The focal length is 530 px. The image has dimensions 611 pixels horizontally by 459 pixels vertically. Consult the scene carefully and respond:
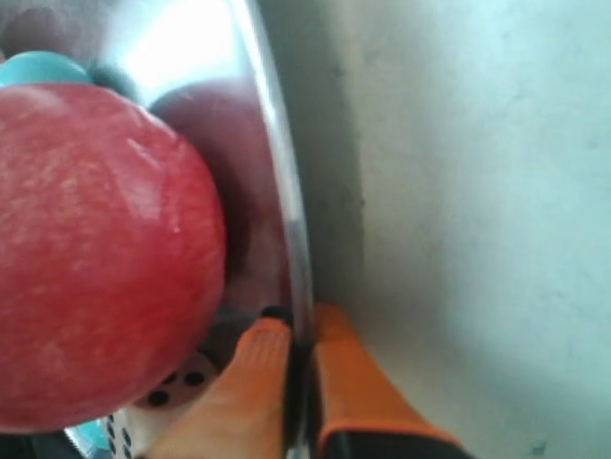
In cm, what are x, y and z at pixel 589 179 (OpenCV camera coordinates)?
(4.3, -0.8, 8.1)

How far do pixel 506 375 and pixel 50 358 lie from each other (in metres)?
0.083

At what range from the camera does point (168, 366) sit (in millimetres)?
114

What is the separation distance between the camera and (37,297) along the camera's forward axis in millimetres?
96

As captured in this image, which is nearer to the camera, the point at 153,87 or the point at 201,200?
the point at 201,200

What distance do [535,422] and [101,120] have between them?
99 millimetres

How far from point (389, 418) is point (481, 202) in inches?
1.63

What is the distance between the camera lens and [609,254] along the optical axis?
82 millimetres

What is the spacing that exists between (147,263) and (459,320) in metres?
0.061

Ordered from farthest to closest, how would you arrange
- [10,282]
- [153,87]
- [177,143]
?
[153,87]
[177,143]
[10,282]

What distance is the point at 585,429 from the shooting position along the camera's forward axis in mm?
93

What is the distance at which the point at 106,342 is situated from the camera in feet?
0.331

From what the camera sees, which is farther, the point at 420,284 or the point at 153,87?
the point at 153,87

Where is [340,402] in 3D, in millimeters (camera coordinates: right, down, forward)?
(5, 25, 80)

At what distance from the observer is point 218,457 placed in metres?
0.065

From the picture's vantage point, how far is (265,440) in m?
0.070

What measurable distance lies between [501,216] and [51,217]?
80 mm

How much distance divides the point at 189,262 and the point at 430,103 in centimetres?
5.6

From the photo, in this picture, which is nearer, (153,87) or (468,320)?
(468,320)

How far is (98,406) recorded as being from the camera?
0.346 ft

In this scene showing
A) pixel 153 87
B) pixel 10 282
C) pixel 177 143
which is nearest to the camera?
pixel 10 282

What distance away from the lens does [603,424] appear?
91 millimetres

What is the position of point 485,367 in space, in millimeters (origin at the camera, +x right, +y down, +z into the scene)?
(34, 26, 104)
